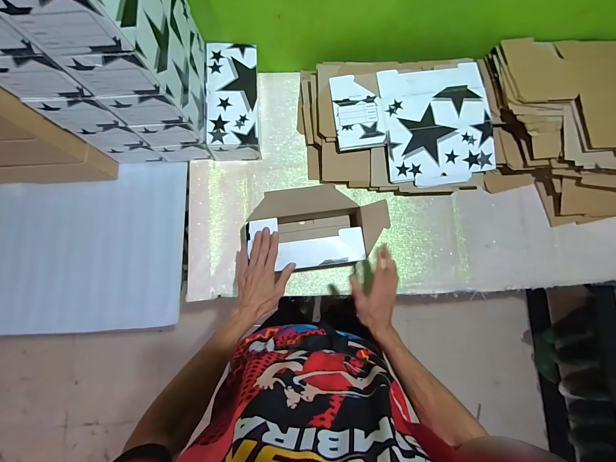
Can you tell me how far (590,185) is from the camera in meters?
0.708

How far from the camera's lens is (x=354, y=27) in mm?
688

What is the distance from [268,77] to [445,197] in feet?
1.924

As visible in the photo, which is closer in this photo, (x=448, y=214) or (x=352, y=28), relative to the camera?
(x=352, y=28)

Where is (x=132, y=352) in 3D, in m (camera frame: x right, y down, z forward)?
(-0.875, 0.608, 1.438)

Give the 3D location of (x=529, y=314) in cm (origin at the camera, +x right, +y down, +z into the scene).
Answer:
(112.9, 42.3, 146.6)

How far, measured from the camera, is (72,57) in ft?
1.324

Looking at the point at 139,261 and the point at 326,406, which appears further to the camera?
the point at 139,261

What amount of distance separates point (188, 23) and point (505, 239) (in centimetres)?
91.5

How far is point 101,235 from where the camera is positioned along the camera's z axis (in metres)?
0.743

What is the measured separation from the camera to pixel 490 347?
1492mm

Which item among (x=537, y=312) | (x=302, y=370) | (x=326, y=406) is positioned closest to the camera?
(x=326, y=406)

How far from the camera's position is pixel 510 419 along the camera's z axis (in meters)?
1.408

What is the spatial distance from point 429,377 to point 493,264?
1.419 ft

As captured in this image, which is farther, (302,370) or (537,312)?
(537,312)

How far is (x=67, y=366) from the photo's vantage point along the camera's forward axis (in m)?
1.417

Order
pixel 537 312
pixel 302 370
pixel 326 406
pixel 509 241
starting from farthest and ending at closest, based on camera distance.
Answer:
pixel 537 312 → pixel 509 241 → pixel 302 370 → pixel 326 406

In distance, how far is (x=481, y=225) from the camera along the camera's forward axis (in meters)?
0.776

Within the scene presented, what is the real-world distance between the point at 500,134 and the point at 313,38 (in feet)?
1.761

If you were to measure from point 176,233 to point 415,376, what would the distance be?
0.626 meters

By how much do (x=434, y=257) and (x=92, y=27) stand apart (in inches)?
30.79

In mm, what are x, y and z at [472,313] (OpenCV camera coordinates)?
(859, 429, 1501)

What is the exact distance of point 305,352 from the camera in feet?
1.529
